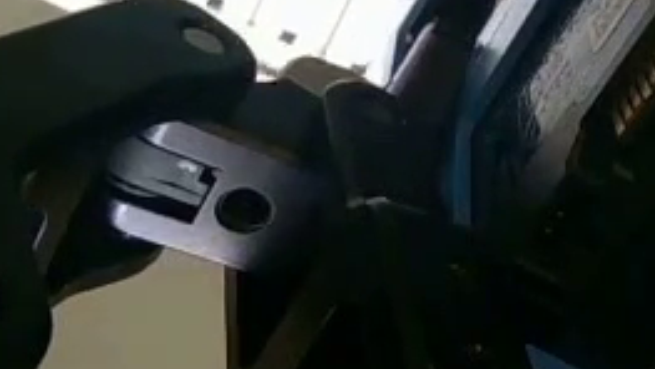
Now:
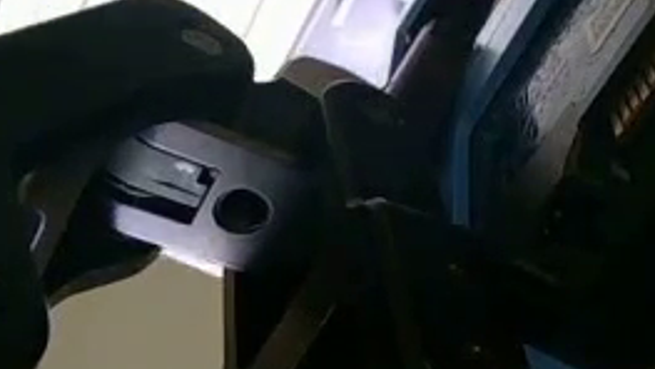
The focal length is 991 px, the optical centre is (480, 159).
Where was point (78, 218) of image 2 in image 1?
on the gripper
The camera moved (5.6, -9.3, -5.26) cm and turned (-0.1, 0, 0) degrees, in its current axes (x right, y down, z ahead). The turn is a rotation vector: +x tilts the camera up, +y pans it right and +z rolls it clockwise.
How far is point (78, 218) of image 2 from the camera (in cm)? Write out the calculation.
Same point in image 1: it moves with the camera, so can't triangulate
Depth ~ 10.2 cm
